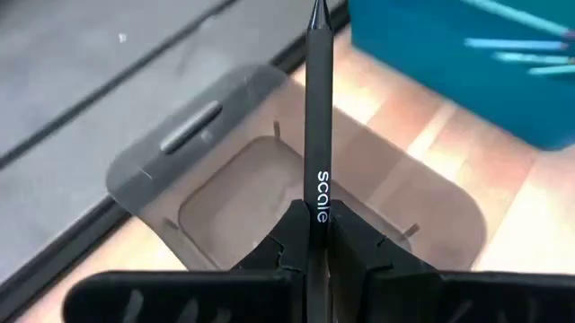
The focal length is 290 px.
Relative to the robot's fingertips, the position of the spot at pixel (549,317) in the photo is lower.
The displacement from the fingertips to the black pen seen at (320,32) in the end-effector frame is 0.0 centimeters to the right, 6.4 centimeters up and 1.2 centimeters forward.
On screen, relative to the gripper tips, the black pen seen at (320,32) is higher.
